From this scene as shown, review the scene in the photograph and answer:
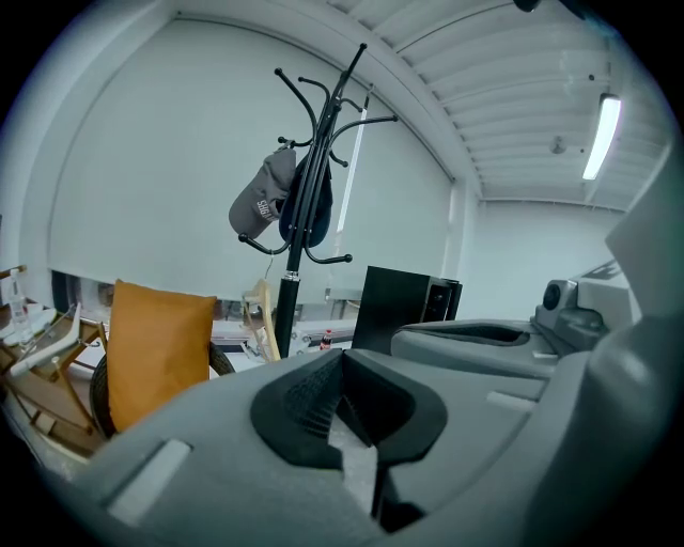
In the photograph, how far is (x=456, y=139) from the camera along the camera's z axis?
132.9 cm

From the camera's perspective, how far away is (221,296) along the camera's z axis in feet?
2.200

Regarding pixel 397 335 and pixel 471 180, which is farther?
pixel 471 180

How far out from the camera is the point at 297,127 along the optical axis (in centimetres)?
72.4

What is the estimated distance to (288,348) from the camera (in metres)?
0.421

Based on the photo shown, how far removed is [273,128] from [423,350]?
107.6 centimetres

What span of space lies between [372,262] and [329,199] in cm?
80.8

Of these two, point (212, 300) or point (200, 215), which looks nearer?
point (212, 300)

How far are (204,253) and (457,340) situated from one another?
878mm

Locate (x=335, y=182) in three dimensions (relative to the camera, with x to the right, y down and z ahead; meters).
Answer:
(-0.043, -0.555, 0.926)

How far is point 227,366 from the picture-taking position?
451mm

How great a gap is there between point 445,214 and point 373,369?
241.3cm

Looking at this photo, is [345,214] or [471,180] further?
[471,180]

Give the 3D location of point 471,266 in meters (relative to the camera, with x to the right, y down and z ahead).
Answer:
(2.155, -0.076, 2.254)

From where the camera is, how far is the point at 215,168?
1.825ft

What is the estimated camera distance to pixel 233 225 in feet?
1.246

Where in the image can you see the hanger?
(261, 315)

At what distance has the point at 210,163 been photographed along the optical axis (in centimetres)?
53.6
